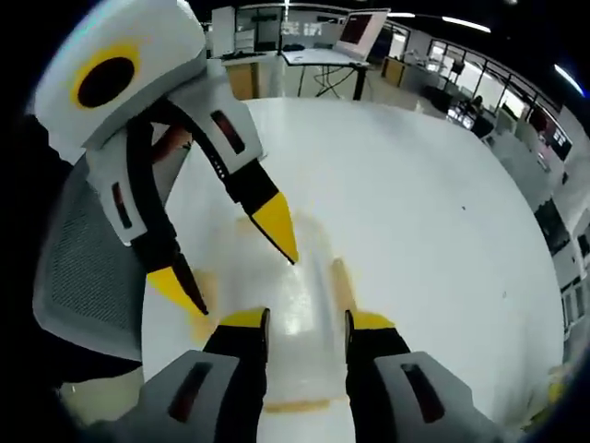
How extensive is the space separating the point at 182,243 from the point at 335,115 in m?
0.480

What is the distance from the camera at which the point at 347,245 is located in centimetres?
25.6

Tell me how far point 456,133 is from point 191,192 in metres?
0.948

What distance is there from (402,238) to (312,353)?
201 mm

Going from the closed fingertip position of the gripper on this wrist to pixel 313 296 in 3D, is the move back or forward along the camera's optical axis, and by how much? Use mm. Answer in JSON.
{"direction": "forward", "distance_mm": 88}

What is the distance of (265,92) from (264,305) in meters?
2.346

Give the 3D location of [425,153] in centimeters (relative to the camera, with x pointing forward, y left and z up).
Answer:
(41.1, -31.9, 18.5)

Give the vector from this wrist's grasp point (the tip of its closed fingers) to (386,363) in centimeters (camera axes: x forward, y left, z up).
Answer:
(-7.7, -1.8, 0.8)

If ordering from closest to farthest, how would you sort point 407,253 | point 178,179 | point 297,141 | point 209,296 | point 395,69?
1. point 209,296
2. point 407,253
3. point 178,179
4. point 297,141
5. point 395,69

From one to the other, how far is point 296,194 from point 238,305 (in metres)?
0.183

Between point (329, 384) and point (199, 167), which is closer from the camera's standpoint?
point (329, 384)

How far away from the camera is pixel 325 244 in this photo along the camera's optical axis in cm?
25.5

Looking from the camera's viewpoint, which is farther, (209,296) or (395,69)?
(395,69)

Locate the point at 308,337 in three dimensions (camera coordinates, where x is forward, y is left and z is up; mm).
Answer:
(189, -6, -123)

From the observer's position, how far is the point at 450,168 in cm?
39.1

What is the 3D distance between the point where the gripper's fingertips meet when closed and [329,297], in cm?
9.5

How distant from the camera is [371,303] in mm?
213

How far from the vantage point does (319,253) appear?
24.8cm

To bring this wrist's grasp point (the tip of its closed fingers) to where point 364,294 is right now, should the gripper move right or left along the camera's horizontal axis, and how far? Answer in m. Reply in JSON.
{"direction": "right", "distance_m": 0.064}

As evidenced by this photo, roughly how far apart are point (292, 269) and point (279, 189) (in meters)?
0.134

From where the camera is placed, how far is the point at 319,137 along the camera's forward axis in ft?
1.311

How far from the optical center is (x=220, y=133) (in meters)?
0.083

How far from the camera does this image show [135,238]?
0.077m

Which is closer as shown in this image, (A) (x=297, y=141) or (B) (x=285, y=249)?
(B) (x=285, y=249)

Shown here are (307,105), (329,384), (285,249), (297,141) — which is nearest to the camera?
(285,249)

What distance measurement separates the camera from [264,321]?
0.092 m

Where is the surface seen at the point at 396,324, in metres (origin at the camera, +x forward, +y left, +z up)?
(0.196, -0.115, -0.121)
